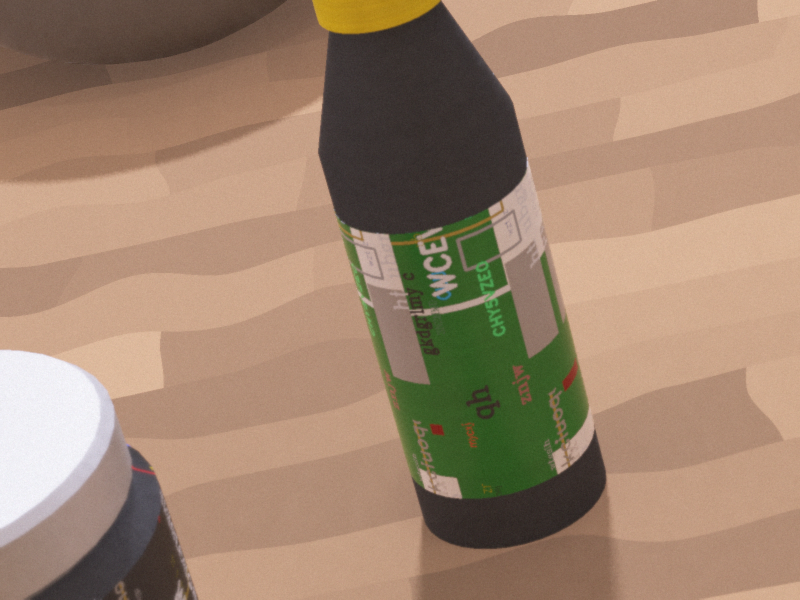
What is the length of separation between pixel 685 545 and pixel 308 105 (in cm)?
30.8

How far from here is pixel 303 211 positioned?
0.919 meters

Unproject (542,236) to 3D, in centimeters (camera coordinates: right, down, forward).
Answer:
(3.3, -1.5, 71.5)

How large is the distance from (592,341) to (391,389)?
0.323ft

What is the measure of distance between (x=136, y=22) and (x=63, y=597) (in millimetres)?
504

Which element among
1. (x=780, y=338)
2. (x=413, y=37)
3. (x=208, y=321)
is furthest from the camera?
(x=208, y=321)

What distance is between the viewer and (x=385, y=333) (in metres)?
0.716

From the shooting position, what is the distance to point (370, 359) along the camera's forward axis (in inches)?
32.72

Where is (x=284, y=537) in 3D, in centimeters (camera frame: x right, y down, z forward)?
(-2.9, 6.0, 76.4)

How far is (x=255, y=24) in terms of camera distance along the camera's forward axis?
41.43 inches

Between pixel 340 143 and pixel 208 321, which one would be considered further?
pixel 208 321

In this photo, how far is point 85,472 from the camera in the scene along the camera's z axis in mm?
516

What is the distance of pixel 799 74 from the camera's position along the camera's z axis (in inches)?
36.11

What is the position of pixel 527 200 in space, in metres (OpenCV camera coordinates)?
(0.030, -0.023, 0.706)

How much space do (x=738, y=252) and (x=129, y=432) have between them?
0.568ft

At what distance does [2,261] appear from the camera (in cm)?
93.9

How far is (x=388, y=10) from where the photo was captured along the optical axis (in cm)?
67.6

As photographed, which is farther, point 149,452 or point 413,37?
point 149,452

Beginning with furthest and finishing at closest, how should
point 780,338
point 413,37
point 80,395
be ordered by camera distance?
point 780,338 > point 413,37 > point 80,395

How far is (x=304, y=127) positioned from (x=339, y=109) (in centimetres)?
27.9

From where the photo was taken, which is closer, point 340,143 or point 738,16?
point 340,143

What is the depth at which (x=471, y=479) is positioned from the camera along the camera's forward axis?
2.384 feet

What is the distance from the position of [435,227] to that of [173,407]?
0.165m
